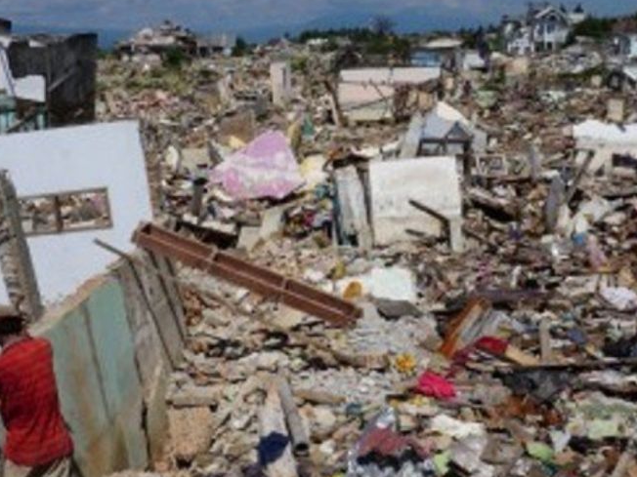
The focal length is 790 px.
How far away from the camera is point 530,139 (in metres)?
21.5

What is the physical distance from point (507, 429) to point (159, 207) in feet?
28.8

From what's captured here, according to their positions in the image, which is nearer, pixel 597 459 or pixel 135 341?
pixel 597 459

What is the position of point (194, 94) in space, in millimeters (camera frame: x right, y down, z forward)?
(-5264, -6130, 33503)

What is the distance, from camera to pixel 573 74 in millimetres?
39880

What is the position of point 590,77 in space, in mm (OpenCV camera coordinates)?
(12340, -7329, 37353)

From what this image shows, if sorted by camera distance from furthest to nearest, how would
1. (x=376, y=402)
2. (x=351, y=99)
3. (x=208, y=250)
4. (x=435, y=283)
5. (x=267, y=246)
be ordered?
(x=351, y=99)
(x=267, y=246)
(x=435, y=283)
(x=208, y=250)
(x=376, y=402)

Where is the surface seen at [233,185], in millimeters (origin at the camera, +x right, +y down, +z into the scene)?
(-1728, -1058, 15870)

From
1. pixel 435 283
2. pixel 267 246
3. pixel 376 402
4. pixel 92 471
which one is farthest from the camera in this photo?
pixel 267 246

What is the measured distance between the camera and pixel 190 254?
9079 millimetres

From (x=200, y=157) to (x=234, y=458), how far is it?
40.8 ft

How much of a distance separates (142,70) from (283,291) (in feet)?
138

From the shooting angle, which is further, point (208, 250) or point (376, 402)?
point (208, 250)

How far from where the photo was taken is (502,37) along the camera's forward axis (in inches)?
2903

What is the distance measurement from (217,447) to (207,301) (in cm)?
351

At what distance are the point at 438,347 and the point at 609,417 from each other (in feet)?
7.43

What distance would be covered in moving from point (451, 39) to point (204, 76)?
30306 millimetres

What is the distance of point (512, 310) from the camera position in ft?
32.9

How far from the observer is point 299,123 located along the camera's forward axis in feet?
72.3

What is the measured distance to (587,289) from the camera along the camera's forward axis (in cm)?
1074

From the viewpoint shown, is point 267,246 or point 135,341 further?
point 267,246

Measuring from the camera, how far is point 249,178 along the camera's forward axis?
15.9 meters

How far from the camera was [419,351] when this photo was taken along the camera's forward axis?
903cm
